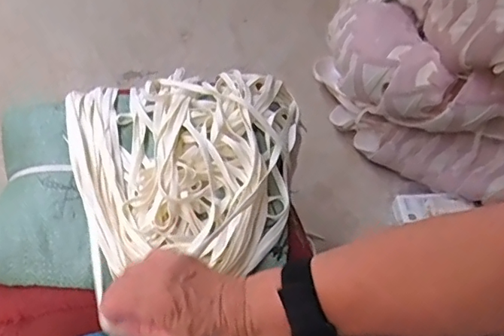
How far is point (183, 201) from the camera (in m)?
0.556
